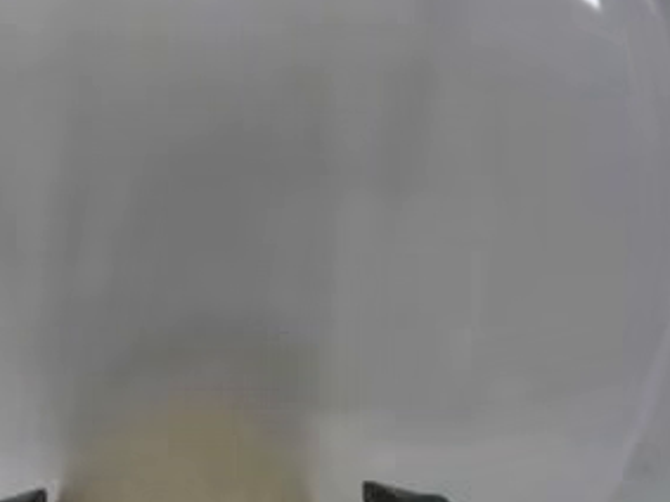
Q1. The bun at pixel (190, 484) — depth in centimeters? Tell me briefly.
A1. 23.6 centimetres.

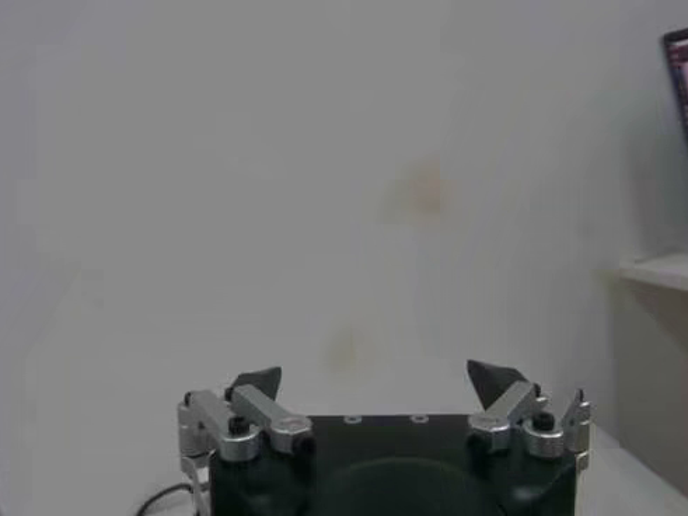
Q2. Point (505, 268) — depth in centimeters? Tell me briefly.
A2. 61.2 centimetres.

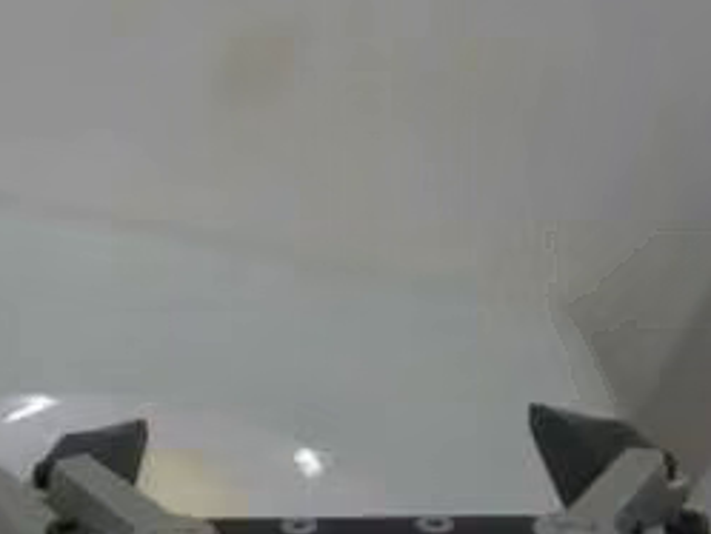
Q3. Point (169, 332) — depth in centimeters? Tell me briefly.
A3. 65.2 centimetres.

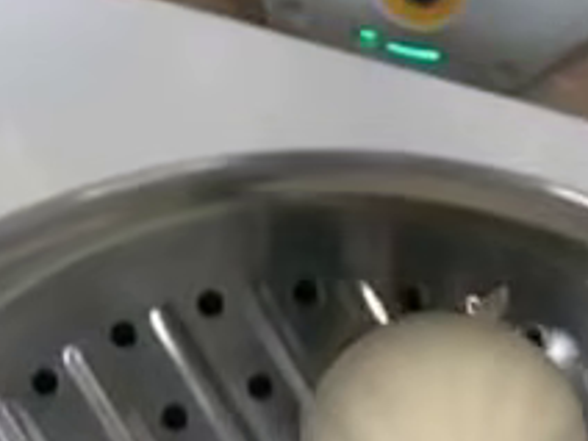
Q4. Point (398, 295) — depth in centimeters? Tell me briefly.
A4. 23.9 centimetres.

